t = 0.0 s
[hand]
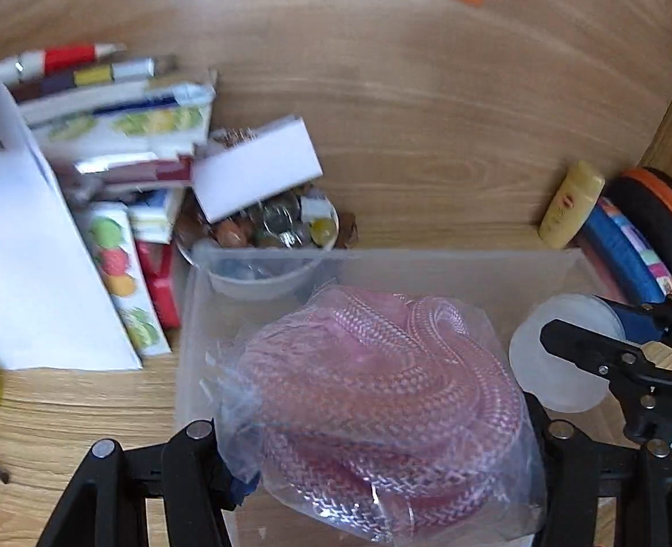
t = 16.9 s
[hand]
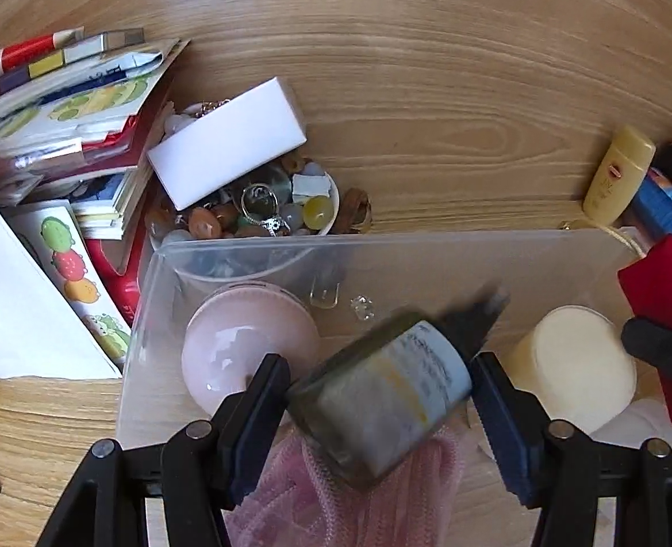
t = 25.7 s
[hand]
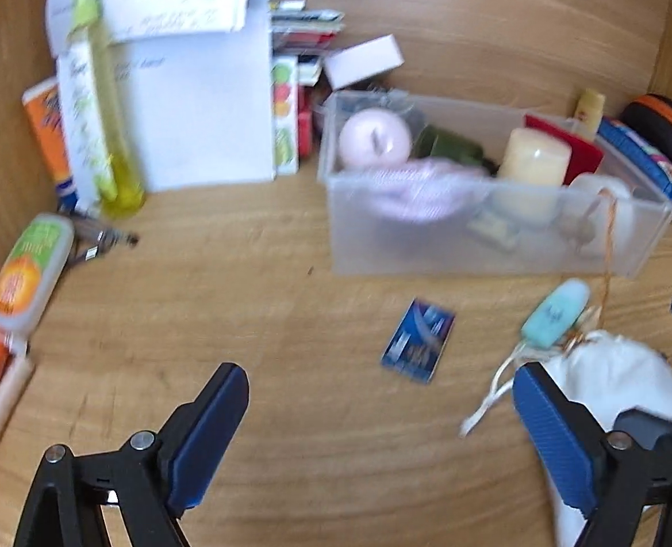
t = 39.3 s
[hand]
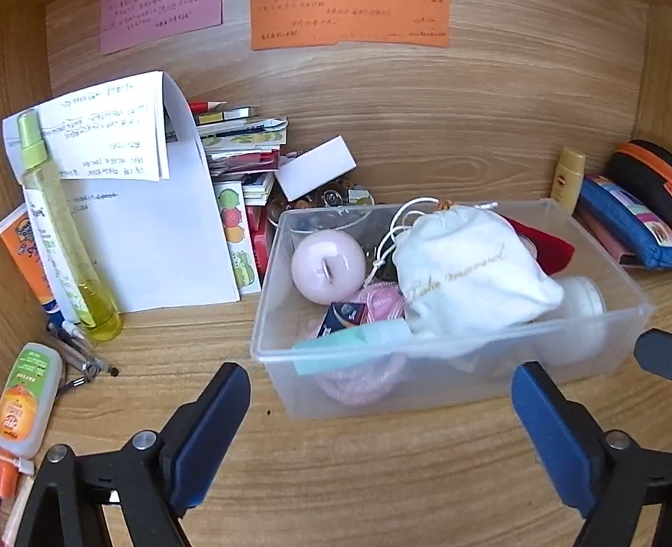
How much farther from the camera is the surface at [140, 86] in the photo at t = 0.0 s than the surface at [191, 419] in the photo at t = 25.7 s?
0.064 meters.

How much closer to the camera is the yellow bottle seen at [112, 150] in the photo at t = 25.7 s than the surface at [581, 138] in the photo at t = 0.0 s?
0.050 meters.

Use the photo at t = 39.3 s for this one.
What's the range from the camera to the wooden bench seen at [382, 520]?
0.163 meters.

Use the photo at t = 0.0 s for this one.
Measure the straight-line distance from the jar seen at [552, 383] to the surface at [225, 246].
0.191 meters.

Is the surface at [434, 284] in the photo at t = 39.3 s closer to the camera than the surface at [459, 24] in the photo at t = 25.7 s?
Yes.

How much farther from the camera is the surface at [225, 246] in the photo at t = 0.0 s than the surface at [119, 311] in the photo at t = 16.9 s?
0.043 meters.

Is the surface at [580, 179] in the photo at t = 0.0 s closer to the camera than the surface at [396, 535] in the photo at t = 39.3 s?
No.

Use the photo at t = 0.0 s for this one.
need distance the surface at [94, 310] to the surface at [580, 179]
0.419 meters.

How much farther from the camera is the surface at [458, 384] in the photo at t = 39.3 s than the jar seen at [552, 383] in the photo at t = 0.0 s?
0.057 meters.

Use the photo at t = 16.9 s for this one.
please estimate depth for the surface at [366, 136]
0.230 meters.

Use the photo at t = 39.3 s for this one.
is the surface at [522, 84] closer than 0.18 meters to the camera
No.

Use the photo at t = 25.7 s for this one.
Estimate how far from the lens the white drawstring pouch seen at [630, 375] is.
0.117 meters.

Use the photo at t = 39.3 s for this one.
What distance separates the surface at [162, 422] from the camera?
0.222 meters.

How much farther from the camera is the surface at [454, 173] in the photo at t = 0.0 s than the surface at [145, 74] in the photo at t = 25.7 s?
0.067 meters.

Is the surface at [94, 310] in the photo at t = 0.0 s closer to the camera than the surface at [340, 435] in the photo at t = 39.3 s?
Yes.

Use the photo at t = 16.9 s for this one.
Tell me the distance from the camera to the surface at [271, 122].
0.143 meters.

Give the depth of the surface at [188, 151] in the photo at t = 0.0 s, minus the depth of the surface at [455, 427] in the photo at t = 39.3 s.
-0.076 meters.

